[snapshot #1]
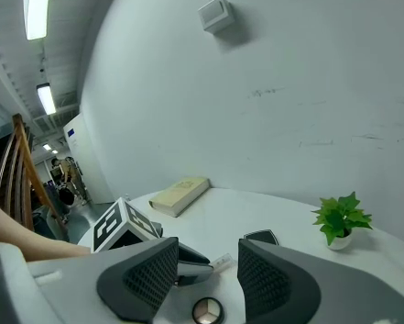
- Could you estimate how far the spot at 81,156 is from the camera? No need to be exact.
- 2677mm.
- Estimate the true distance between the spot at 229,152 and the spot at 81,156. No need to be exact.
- 3647mm.
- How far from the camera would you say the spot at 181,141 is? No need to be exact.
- 622mm.
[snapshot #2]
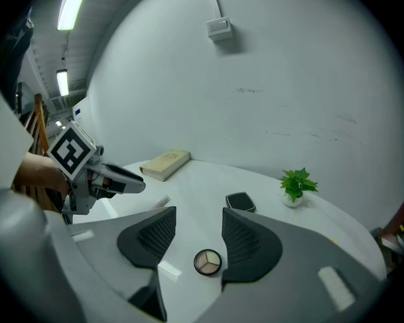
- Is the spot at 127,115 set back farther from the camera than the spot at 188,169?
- Yep.
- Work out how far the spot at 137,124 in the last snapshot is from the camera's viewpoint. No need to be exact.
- 675mm.
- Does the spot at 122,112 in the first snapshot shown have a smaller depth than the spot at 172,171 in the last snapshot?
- Nope.
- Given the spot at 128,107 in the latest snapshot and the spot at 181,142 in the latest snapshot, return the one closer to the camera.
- The spot at 181,142 in the latest snapshot.
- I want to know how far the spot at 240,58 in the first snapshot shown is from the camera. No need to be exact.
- 341mm.
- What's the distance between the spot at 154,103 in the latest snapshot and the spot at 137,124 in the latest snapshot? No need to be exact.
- 283mm.
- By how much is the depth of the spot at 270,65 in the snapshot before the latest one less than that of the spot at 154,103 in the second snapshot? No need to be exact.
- 210mm.
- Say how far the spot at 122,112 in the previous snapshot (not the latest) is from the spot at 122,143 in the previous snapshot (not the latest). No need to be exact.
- 310mm.
